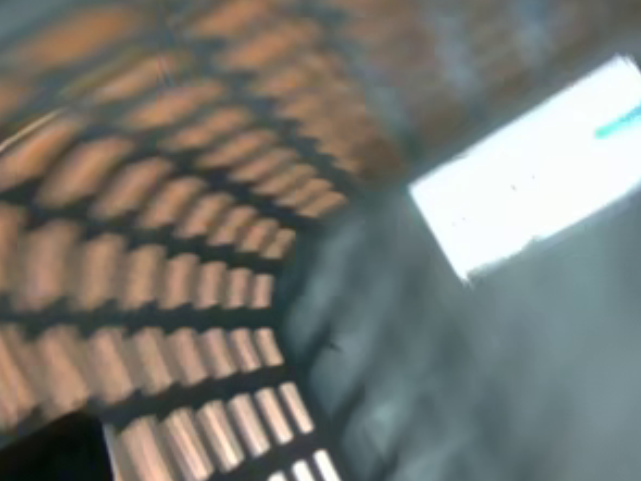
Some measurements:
At what distance from the camera does the point at (505, 388) appear in mm? Answer: About 342 mm
Need depth of the point at (405, 11) from the camera. Answer in mm. Answer: About 237 mm
depth check: the point at (127, 401) beyond the point at (194, 325)? Answer yes or no. Answer: No
What's the z-distance of the point at (53, 447) from the camera in mm? Answer: About 96 mm
Please tell me the depth of the point at (392, 77) as seen from the camera. Answer in mm. Answer: About 273 mm
